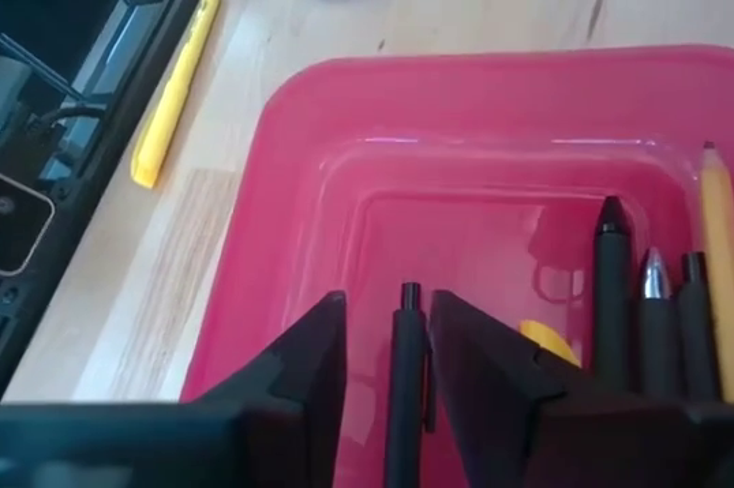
- Relative to the gripper, is the yellow pencil located at (x=723, y=259) on the right or the left in this photo?
- right
- Up or down: where is the black pen located at (x=408, y=357) in the image relative to the yellow pencil located at (x=723, y=259)?
- down
- For the black pen located at (x=408, y=357), the stationary target, which direction must the yellow pencil located at (x=723, y=259) be moved horizontally in the image?
- left
